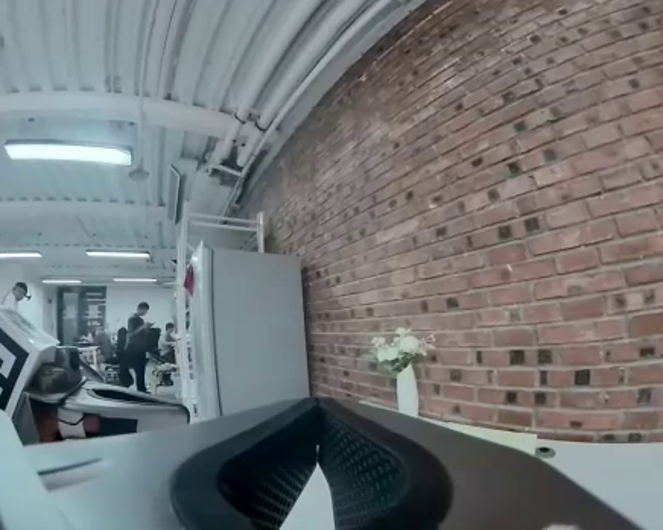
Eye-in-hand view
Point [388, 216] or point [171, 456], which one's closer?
point [171, 456]
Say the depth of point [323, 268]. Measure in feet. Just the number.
4.1
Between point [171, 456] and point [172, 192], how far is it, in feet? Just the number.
9.7
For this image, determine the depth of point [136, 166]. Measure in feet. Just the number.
5.2
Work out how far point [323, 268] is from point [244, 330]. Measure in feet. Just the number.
1.7
